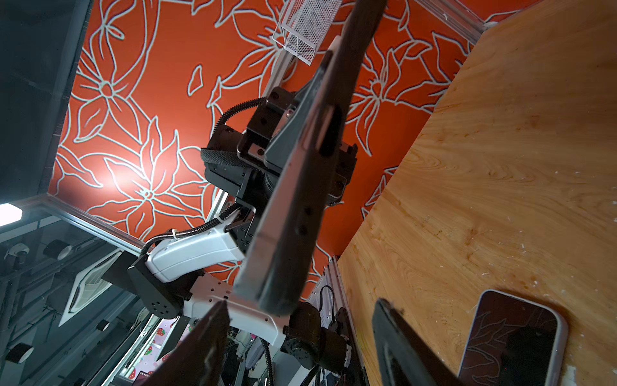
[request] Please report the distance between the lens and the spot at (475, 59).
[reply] Approx. 0.528 metres
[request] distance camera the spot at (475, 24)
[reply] Approx. 0.568 metres
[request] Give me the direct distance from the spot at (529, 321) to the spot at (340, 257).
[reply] Approx. 0.548 metres
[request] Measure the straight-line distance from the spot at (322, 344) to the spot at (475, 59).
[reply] Approx. 0.705 metres
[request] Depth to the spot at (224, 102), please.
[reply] Approx. 0.635 metres
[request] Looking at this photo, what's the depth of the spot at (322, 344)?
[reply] Approx. 0.426 metres
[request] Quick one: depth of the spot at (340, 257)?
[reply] Approx. 0.746 metres
